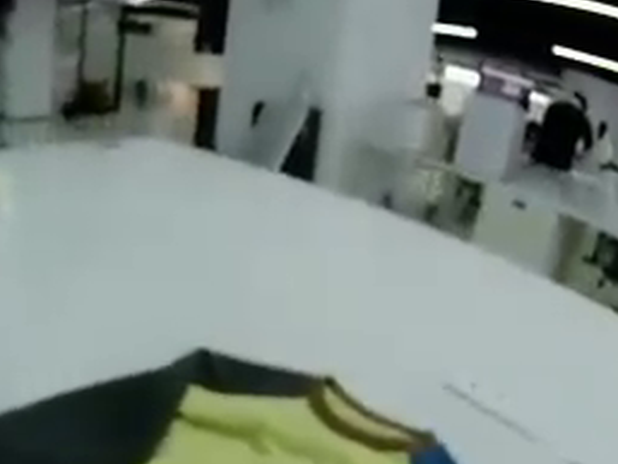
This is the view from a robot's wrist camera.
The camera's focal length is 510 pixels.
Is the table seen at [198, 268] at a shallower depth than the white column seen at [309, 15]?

Yep.

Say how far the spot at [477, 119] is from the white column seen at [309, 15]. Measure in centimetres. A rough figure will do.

approx 122 cm

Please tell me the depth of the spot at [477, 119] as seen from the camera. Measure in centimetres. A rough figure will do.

It's about 251 cm away.

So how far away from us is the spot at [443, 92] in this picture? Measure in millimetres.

6285 mm.

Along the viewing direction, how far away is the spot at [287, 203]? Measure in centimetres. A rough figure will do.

About 125 cm from the camera.

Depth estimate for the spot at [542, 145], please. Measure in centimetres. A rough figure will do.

Somewhere near 391 cm.

